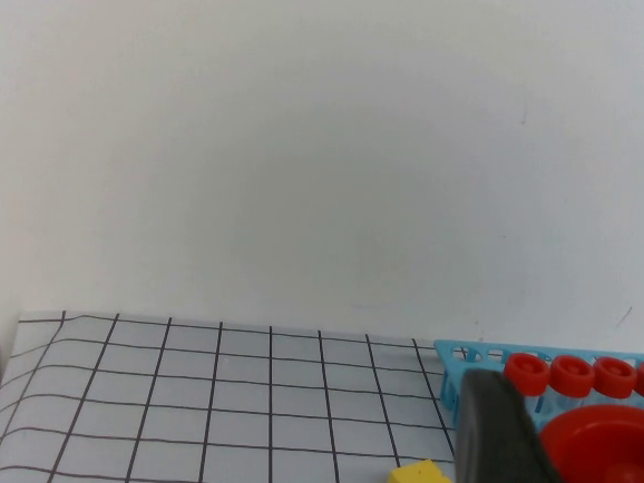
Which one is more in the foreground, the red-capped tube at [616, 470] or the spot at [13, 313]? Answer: The red-capped tube at [616, 470].
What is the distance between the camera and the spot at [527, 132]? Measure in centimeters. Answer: 62.8cm.
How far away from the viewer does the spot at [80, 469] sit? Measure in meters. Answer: 0.485m.
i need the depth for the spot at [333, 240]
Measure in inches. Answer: 26.3in.
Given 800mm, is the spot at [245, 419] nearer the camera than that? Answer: Yes.
